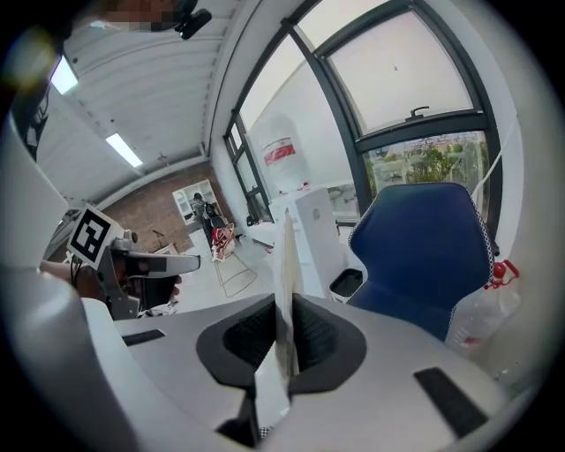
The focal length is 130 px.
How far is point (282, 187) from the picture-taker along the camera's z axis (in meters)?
0.849

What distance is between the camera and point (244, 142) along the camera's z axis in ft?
7.153

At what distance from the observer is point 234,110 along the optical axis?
199.7 cm

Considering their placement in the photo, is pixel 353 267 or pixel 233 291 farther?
pixel 233 291

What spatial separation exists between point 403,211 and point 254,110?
2.349 metres

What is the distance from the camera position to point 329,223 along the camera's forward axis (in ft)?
2.823

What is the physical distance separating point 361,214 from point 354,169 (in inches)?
14.81

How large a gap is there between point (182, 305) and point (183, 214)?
2626mm

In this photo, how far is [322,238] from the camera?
83.0 cm

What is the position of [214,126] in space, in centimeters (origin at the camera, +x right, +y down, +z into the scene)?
(-153.6, -221.5, 234.5)

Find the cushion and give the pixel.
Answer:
(287, 256)

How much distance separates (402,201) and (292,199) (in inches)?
20.13

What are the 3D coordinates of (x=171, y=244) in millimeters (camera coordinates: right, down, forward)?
(-3165, 472, 3089)

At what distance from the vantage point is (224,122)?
2.314 m

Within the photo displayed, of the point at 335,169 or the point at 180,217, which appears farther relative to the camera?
the point at 180,217

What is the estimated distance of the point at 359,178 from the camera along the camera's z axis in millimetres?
943

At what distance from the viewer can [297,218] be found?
73.6 centimetres

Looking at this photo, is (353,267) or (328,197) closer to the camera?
(328,197)
